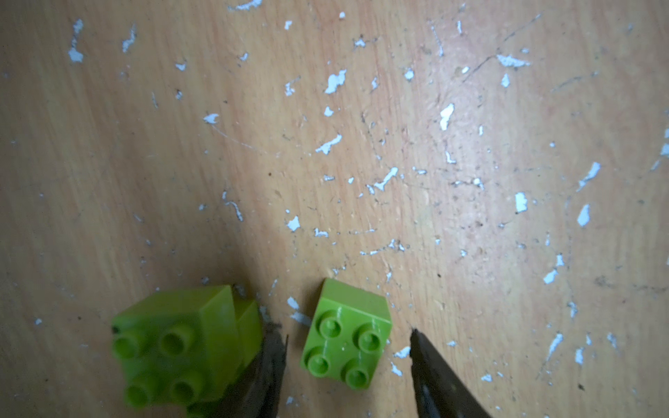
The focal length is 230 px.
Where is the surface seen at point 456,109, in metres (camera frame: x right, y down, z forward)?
(0.049, -0.041, 0.101)

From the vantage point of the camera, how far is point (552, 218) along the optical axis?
0.106m

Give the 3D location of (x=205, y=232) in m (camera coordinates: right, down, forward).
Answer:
(-0.065, 0.009, 0.110)

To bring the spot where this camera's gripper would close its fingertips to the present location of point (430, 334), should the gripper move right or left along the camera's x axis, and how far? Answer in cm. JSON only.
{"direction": "right", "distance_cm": 4.3}

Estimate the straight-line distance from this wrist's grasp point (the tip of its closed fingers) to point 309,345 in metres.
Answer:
0.014

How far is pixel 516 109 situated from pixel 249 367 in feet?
0.452

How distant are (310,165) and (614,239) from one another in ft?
0.464

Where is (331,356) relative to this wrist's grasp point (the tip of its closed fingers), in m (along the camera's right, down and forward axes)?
(-0.005, 0.005, 0.000)

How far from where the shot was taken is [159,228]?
0.363 feet

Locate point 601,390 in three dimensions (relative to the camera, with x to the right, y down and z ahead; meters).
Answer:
(0.130, 0.084, 0.117)

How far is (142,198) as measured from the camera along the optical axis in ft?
0.358

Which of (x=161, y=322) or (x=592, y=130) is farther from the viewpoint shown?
(x=592, y=130)

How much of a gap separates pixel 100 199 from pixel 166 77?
0.202 ft

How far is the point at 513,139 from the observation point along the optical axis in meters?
0.102

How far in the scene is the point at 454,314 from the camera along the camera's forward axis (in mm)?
113

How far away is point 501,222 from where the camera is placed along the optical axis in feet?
0.350

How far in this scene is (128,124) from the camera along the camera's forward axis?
0.105 metres

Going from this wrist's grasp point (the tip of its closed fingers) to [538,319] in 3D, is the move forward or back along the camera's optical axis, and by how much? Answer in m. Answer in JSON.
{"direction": "forward", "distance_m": 0.017}

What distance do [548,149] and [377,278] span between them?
0.092m

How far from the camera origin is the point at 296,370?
0.119 m

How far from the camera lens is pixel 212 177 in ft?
0.351

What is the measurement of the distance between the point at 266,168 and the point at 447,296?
0.334 ft

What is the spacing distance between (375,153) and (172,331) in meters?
0.095

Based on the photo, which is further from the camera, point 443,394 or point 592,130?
point 592,130
